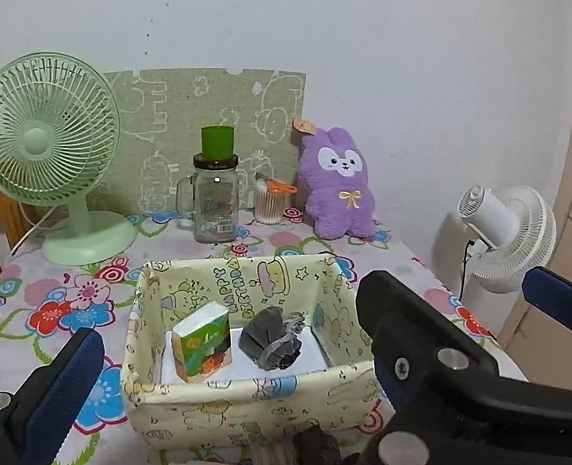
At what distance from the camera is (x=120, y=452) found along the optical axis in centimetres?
21.0

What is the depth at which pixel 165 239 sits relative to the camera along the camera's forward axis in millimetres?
539

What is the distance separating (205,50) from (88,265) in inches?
16.57

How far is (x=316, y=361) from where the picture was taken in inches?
12.98

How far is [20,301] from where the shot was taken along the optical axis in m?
0.344

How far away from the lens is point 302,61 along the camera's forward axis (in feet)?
1.918

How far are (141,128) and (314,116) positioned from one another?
0.335 metres

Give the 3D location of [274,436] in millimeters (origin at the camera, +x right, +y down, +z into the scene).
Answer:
(-4, 164, 234)

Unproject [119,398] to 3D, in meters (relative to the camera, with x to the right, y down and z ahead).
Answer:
(-0.152, 0.159, 0.259)

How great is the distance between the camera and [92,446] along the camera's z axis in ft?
0.679

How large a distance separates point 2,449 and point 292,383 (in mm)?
178

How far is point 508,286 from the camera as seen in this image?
68.1 centimetres

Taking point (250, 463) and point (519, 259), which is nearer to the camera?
point (250, 463)

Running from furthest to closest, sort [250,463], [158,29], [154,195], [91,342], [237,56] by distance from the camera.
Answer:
[154,195], [237,56], [158,29], [250,463], [91,342]

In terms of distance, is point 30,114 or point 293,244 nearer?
point 30,114

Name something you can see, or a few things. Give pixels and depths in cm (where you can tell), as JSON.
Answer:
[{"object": "yellow cartoon-print fabric basket", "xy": [233, 410], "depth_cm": 20.3}, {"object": "green-and-white tissue pack", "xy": [203, 343], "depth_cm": 26.7}, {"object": "cotton-swab jar", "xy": [268, 204], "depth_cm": 60.8}, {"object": "green desk fan", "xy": [49, 150], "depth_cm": 32.2}, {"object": "dark cloth", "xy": [320, 460], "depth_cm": 19.1}, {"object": "glass jar mug", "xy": [214, 204]}]

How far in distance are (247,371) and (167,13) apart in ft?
1.883

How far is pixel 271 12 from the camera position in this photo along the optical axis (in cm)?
52.4
